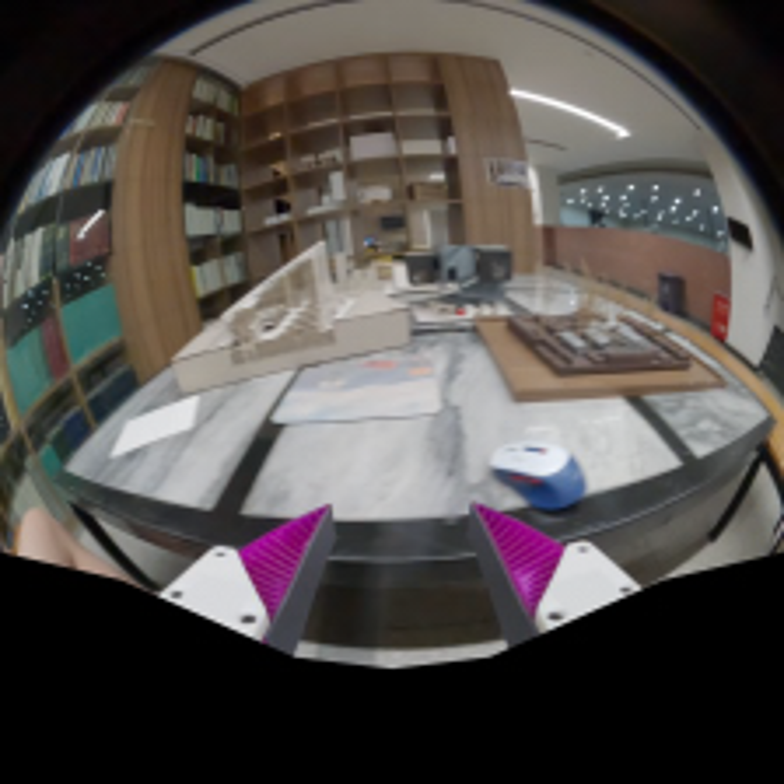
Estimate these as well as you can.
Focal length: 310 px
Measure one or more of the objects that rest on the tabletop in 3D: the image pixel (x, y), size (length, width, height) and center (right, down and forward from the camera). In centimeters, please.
- blue and white computer mouse: [551, 477]; [10.0, 5.2, 3.9]; [14.6, 8.3, 27.3] cm

